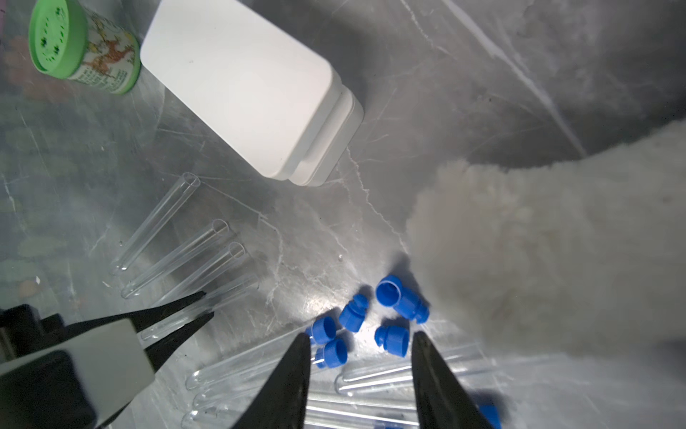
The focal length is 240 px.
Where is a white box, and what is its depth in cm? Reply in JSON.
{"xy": [240, 81], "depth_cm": 13.6}
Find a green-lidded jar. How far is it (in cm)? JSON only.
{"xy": [75, 48], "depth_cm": 20.5}
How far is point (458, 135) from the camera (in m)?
0.148
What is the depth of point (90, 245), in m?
0.280
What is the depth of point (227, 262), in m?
0.210
